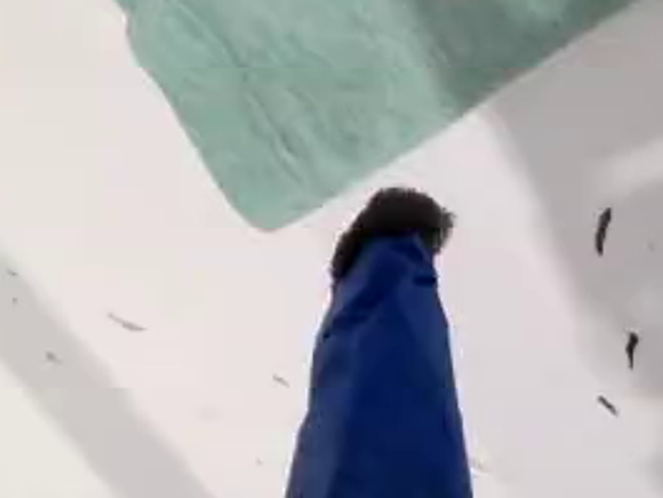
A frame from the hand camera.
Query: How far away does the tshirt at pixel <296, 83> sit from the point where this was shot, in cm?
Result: Approximately 24.9 cm.
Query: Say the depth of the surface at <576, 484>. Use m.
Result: I'd estimate 0.277 m.
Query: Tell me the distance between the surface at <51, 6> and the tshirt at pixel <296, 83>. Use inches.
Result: It's about 2.2 in.
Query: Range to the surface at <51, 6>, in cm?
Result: Depth: 26.2 cm.
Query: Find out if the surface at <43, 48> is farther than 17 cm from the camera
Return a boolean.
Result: True
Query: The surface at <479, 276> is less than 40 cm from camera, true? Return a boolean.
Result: True
